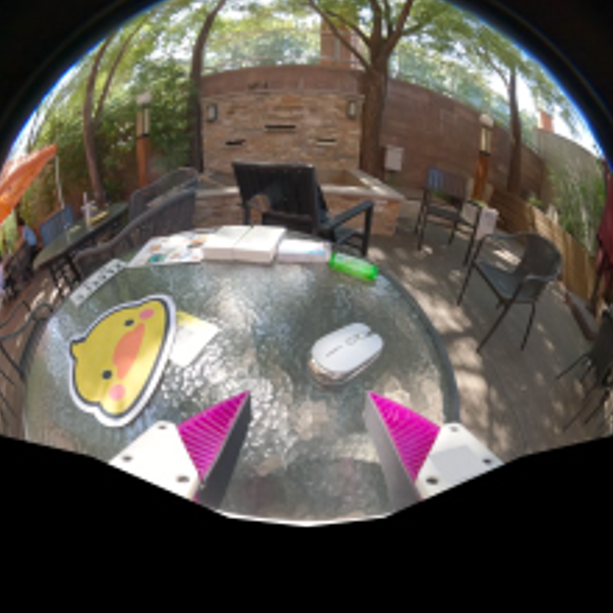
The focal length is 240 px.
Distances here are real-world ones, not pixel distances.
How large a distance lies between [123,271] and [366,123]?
13.274 feet

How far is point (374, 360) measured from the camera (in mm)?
295

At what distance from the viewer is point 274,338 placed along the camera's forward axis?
1.049 ft

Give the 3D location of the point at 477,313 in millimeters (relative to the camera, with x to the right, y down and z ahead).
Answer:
(1300, 54, 1515)

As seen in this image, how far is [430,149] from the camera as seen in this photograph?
134.09 inches

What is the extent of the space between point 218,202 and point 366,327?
2283mm

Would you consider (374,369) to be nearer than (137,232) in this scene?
Yes

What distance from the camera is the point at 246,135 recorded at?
3.100 m

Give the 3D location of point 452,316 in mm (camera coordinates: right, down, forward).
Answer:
(1023, 69, 1487)

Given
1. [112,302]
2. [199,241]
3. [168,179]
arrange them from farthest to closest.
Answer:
[168,179] → [199,241] → [112,302]

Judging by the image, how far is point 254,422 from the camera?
22.7cm

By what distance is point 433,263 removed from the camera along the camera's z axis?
80.48 inches

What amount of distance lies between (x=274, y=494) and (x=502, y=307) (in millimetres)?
2255

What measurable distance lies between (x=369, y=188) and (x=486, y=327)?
6.224 ft

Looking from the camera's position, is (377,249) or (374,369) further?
(377,249)

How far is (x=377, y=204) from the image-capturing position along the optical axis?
7.266ft

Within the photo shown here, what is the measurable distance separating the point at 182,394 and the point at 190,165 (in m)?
4.069

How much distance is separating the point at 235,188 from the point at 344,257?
218.6 centimetres

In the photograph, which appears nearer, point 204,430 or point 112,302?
point 204,430

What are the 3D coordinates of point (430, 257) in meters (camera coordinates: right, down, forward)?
(1.208, -0.475, 2.128)

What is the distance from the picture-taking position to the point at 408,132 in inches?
127.59

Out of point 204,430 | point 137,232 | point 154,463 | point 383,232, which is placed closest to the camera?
point 154,463

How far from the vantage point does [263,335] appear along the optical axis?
322 mm
